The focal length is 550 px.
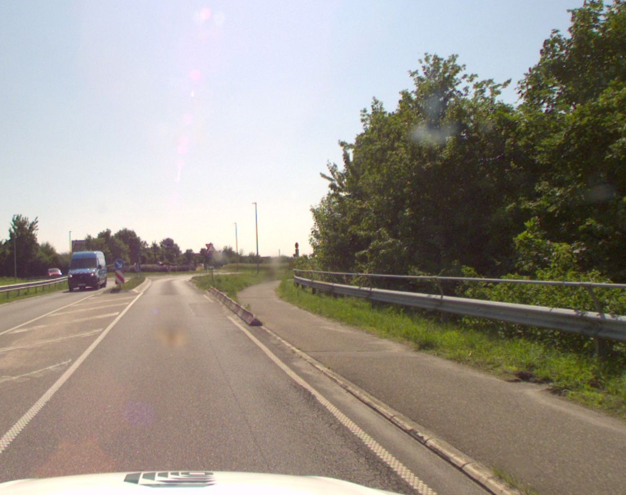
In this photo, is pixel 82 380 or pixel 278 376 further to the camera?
pixel 278 376

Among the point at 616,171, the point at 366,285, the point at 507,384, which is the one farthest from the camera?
the point at 366,285

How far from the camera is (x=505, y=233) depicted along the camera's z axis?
14644 mm

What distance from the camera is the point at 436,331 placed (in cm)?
1130

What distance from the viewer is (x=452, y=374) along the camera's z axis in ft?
25.8

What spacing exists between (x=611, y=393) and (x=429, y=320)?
6171 mm

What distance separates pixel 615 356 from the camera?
8.56 metres

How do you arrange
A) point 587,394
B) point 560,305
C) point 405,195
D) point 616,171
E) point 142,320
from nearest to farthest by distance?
point 587,394, point 560,305, point 616,171, point 142,320, point 405,195

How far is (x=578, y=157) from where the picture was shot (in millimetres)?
11930

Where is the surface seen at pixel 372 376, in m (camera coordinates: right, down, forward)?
(0.66, 1.62, 7.36)

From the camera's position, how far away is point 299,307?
1894cm

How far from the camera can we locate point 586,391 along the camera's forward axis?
666 cm

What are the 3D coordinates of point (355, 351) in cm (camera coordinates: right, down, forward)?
(58, 170, 946)

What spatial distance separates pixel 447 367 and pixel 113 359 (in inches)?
193

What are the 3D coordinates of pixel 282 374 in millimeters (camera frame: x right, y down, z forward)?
(-470, 1704, 7554)

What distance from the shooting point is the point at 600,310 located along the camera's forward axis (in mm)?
8249

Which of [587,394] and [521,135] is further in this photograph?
[521,135]

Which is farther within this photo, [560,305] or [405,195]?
[405,195]

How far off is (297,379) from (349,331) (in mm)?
5374

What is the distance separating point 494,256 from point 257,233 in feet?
164

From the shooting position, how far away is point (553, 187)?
1390cm

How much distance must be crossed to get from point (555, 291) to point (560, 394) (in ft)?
8.70

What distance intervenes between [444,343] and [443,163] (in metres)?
7.13
